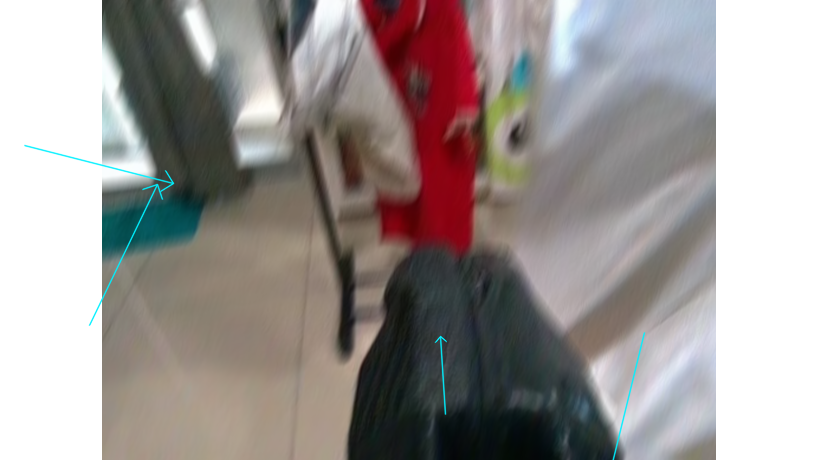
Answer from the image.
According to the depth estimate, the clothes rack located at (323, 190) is 106.9 cm from the camera.
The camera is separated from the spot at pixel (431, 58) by 86.2 cm.
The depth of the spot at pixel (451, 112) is 86.5 cm.
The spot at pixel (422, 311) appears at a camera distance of 6.7 cm.
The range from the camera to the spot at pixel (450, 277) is 7.4 cm.
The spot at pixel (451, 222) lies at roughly 102.9 cm from the camera.
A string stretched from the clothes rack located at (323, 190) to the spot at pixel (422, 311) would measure 102.4 cm.
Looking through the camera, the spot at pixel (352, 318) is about 118.4 cm away.
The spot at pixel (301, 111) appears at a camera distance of 85.7 cm.
